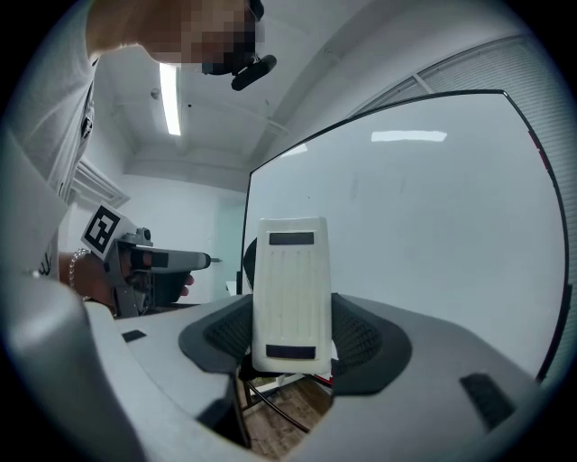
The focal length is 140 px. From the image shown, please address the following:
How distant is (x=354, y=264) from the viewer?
1.038 ft

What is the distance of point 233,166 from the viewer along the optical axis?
2662mm

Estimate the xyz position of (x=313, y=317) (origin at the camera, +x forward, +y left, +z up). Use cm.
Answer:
(7.7, -1.4, -5.4)

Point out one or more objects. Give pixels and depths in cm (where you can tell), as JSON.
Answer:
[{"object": "whiteboard", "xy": [424, 235]}, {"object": "eraser", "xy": [291, 290], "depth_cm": 8.3}]

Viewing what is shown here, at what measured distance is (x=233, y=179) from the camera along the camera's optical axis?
2.649m

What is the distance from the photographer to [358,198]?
0.332 metres

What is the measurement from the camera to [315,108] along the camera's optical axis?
4.506ft

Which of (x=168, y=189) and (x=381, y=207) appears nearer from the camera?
(x=381, y=207)

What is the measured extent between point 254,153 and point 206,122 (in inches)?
45.75

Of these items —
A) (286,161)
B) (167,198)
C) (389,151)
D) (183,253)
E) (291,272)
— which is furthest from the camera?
(167,198)

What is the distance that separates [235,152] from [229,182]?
0.696 m

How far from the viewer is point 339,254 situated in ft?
1.143

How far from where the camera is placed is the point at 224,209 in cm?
253.6

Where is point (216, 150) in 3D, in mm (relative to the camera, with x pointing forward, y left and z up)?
(2441, 1568, 1727)

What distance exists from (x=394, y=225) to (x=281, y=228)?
0.294 meters

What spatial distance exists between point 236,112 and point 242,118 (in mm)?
147

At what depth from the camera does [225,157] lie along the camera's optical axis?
2578 mm

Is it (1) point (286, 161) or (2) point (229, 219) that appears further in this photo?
(2) point (229, 219)
